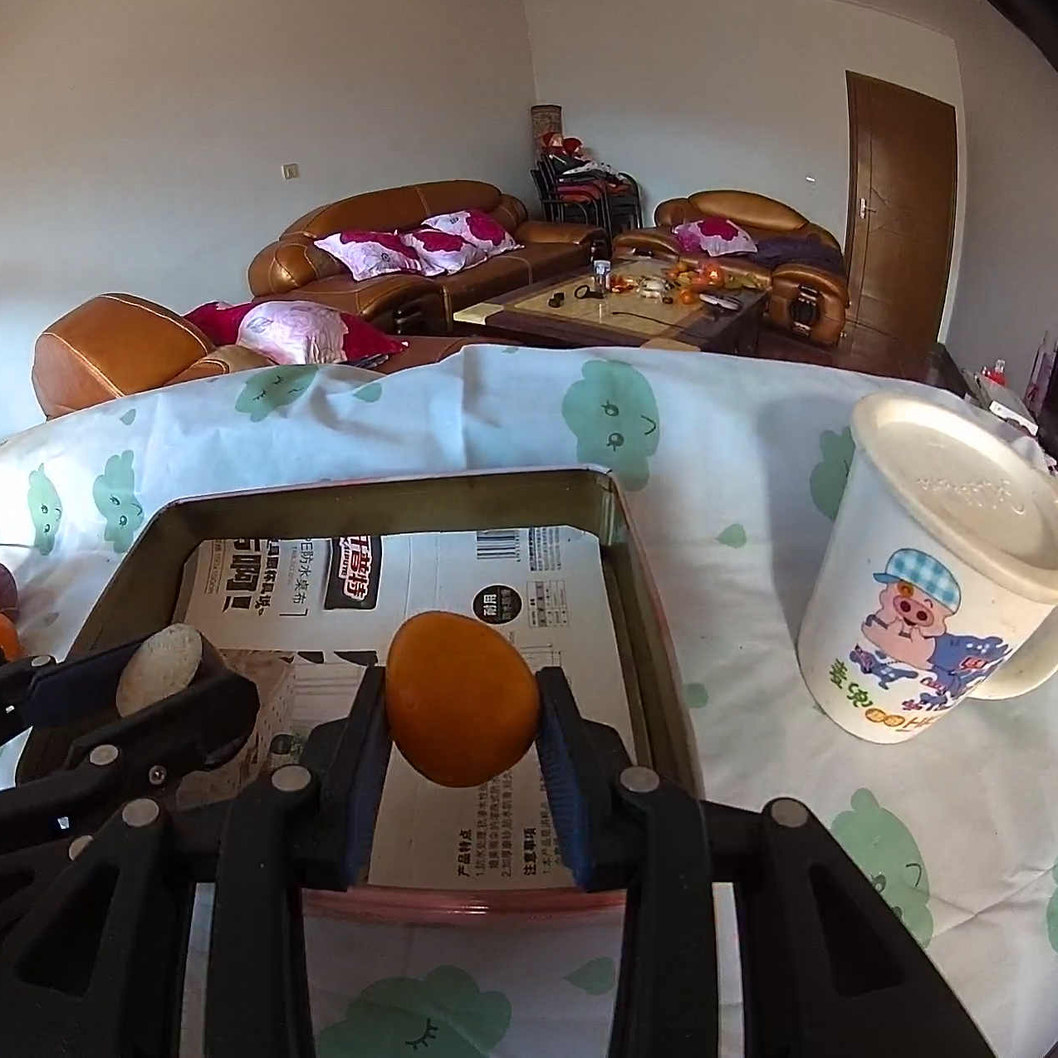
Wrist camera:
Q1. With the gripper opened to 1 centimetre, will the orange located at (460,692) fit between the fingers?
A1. No

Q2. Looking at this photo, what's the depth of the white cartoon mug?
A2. 10.9 centimetres

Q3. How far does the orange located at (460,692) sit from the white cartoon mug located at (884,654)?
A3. 12.5 centimetres

